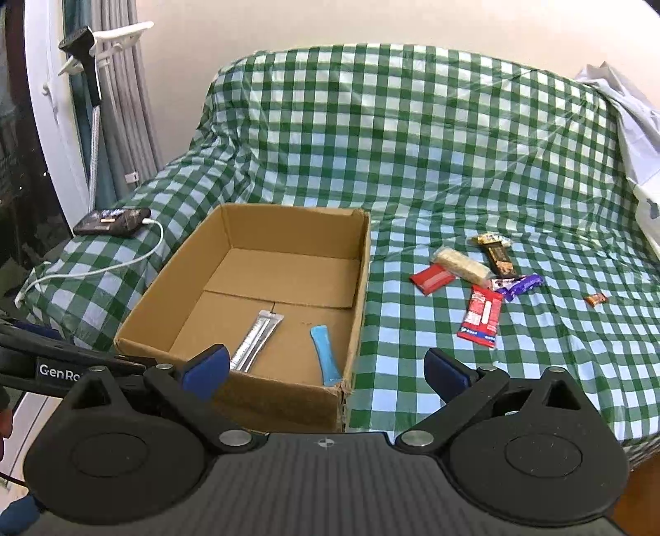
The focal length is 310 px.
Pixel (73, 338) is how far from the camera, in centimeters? 30.1 cm
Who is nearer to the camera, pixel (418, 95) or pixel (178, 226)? pixel (178, 226)
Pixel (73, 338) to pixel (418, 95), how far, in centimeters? 83.1 cm
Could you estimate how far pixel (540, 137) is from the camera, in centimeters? 60.3 cm
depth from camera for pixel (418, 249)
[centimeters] 61.6 cm
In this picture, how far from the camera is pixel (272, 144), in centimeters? 73.5 cm
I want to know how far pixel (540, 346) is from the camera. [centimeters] 40.5 cm
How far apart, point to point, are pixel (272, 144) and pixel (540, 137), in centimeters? 70.7 cm
